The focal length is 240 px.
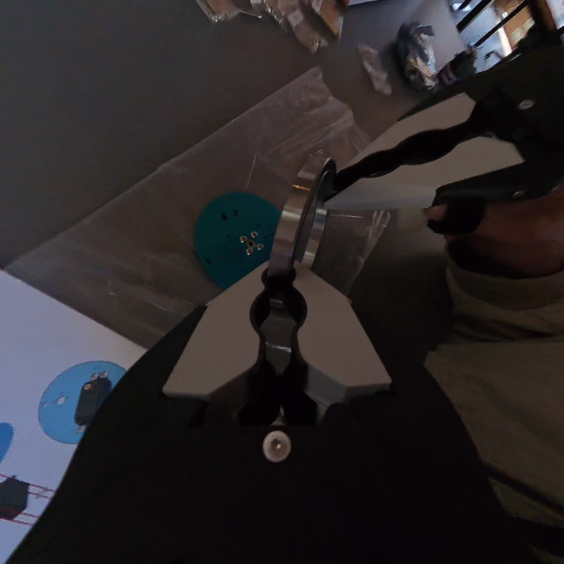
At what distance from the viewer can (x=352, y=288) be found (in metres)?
0.231

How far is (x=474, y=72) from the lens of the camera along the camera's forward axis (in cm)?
38.9

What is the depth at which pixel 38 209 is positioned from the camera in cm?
12.6

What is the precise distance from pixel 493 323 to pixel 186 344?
1.027 feet

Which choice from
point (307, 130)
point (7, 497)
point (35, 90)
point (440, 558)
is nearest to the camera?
point (440, 558)

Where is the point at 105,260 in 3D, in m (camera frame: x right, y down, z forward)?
(-0.102, -0.013, 0.137)

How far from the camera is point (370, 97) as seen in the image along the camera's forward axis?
29.4cm

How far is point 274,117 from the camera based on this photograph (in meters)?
0.214

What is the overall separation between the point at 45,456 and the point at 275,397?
123 millimetres

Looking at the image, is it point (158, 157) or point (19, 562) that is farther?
point (158, 157)

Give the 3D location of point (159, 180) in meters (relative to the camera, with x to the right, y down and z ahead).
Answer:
(-0.082, -0.068, 0.158)

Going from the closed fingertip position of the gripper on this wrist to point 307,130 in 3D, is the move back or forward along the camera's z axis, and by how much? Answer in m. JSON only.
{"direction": "forward", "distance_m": 0.080}

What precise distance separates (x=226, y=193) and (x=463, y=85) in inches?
6.62

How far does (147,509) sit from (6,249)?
0.148m

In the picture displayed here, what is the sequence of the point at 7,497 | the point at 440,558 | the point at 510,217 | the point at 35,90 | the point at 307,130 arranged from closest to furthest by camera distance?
the point at 440,558 < the point at 7,497 < the point at 35,90 < the point at 510,217 < the point at 307,130

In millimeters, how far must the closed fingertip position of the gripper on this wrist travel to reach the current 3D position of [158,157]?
110

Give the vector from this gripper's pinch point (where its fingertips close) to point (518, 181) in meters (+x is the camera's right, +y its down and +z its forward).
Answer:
(0.118, -0.036, -0.034)

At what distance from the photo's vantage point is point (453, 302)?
29.1 cm

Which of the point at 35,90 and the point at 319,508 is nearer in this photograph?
the point at 319,508

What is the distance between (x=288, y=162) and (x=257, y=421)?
0.209 metres

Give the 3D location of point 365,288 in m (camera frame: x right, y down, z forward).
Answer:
(0.084, 0.007, 0.239)

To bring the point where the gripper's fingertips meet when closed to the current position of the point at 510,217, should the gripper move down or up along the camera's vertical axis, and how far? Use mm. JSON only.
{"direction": "up", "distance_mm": 28}

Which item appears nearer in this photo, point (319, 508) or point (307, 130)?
point (319, 508)

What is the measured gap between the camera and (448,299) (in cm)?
31.8

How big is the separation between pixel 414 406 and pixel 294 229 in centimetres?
7.4

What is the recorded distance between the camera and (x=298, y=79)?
236 millimetres

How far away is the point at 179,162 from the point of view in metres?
0.167
